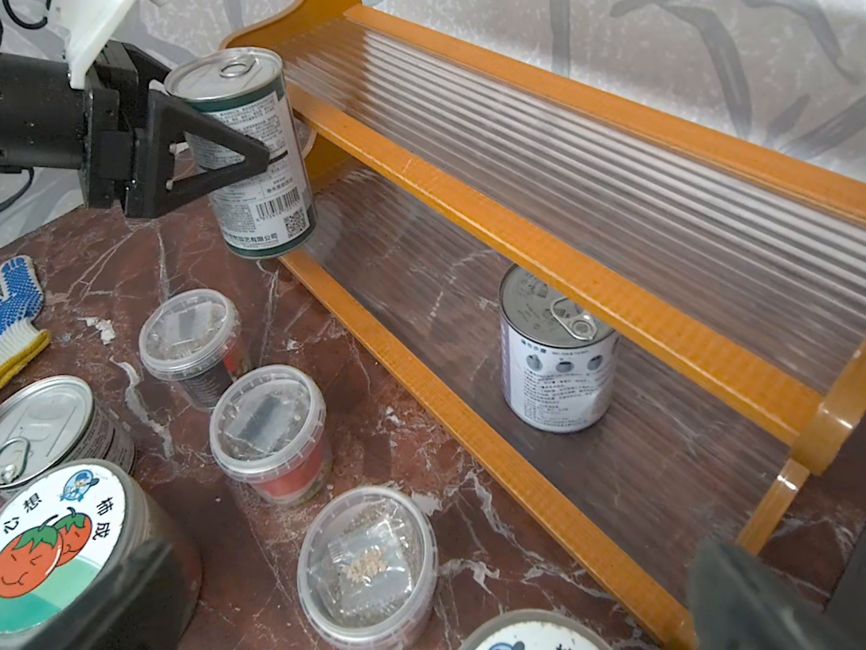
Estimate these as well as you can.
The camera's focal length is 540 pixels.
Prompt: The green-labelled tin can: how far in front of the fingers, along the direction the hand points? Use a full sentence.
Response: In the pointing direction, the distance still to close between the jaws and the green-labelled tin can is 29.8 centimetres.

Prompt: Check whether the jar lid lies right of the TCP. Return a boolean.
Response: false

